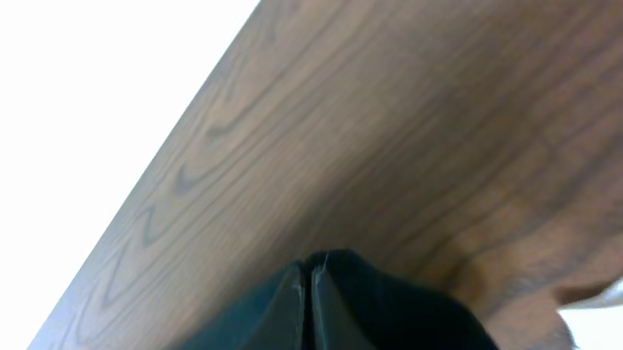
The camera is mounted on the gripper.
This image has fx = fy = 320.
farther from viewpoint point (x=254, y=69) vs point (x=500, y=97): Point (x=254, y=69)
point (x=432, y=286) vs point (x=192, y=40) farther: Point (x=192, y=40)
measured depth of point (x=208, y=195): 0.322 m
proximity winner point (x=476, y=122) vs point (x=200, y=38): Point (x=476, y=122)
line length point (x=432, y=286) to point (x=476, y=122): 0.093 m
